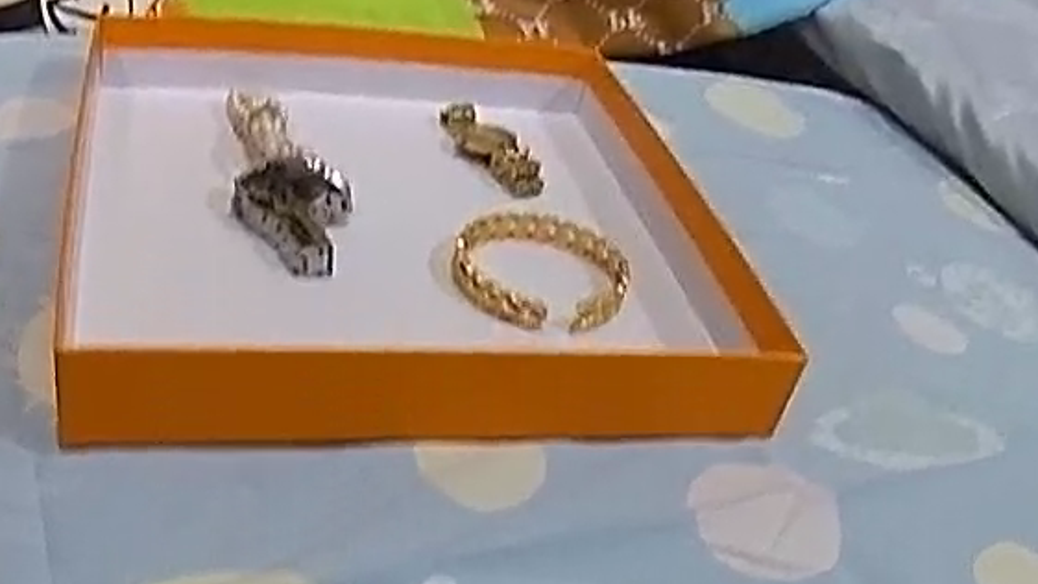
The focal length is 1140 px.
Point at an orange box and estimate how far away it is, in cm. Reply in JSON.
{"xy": [146, 379], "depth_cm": 26.1}
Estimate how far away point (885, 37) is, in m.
0.562
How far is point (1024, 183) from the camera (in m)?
0.495
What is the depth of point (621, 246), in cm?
40.1
